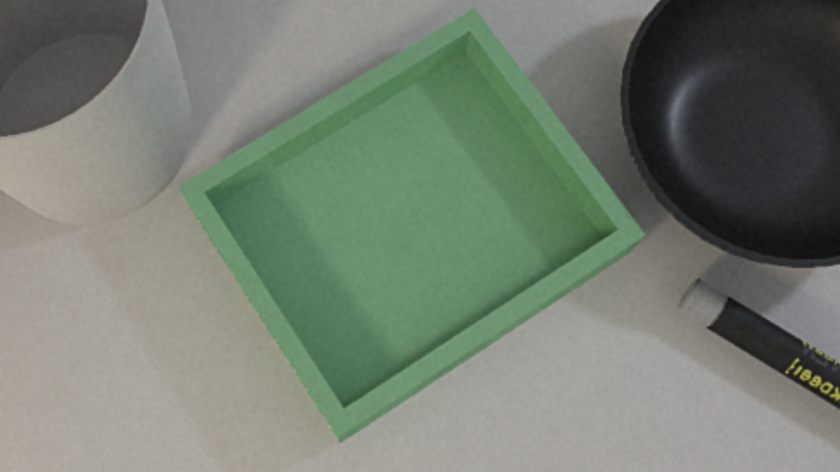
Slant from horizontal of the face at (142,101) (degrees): 87°
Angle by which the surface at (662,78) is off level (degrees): 39°
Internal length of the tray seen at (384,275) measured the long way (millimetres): 120 millimeters
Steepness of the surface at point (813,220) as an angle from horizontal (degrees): 31°
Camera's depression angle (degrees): 74°
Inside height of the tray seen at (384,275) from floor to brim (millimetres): 18 millimeters
